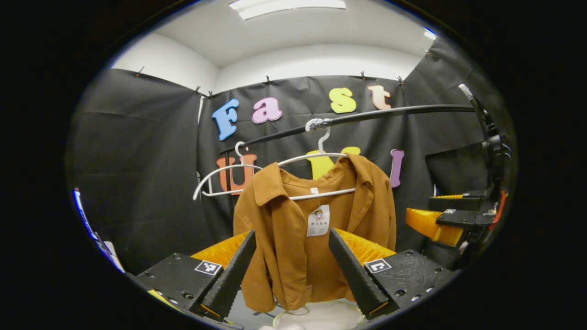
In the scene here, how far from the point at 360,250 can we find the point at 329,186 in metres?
0.234

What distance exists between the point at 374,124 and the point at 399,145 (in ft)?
0.746

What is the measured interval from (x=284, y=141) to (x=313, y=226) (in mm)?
671

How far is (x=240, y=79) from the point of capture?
4.749 ft

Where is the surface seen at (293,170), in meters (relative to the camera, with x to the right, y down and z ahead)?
(0.002, 0.013, 0.850)

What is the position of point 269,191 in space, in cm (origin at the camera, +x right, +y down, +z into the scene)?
(-4.0, 4.6, 24.6)

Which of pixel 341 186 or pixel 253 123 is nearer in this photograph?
pixel 341 186

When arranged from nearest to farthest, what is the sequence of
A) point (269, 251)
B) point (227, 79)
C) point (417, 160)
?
point (269, 251) < point (417, 160) < point (227, 79)

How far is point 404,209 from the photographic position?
699mm

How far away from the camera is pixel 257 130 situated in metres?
0.905

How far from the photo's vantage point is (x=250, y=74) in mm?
1439

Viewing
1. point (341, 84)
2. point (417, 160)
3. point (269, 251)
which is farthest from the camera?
point (341, 84)

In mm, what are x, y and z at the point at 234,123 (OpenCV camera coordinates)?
(-412, -353, 925)

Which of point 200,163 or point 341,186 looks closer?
point 341,186

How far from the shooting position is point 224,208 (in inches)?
34.58

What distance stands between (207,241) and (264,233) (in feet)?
2.802

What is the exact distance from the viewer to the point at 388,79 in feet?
2.496

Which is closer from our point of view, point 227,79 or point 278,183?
point 278,183

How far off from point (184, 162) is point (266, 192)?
2.787 ft

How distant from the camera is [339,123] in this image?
0.910ft

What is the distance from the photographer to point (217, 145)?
918 mm

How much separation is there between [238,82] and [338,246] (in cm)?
199.5

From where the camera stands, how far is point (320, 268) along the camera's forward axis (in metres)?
0.285
